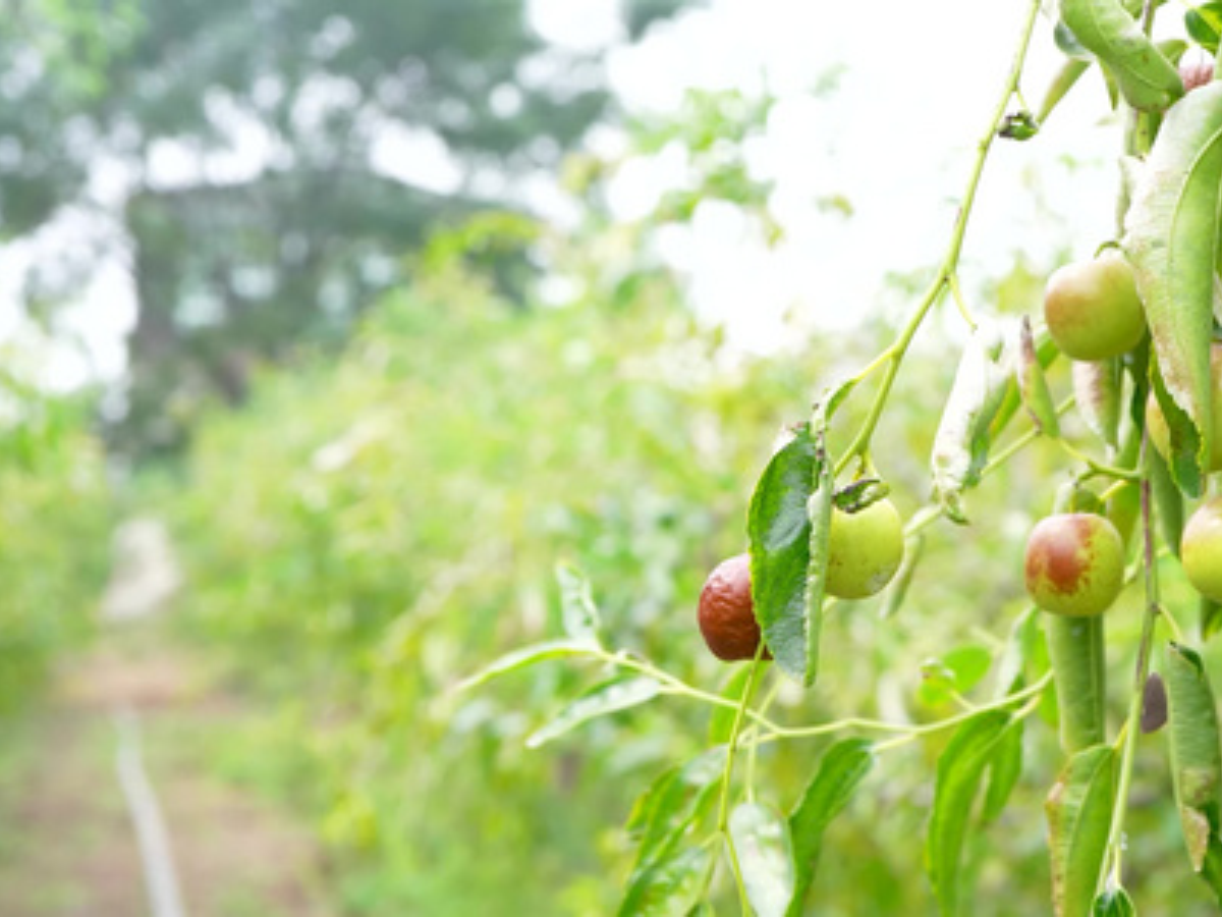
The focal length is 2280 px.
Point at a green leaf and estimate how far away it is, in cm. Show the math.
Position in the image: (1186, 255)
Endpoints: (1177, 484), (1202, 87)
Span in pixels = sqrt((1202 - 1177)**2 + (484 - 87)**2) = 398 px
Real span ~ 6.5 cm
Distance = focal length * real span / span in pixels = 2280 * 6.5 / 398 = 37.2 cm
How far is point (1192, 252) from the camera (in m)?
0.37
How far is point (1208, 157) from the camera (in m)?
0.38
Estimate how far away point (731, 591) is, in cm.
40.3
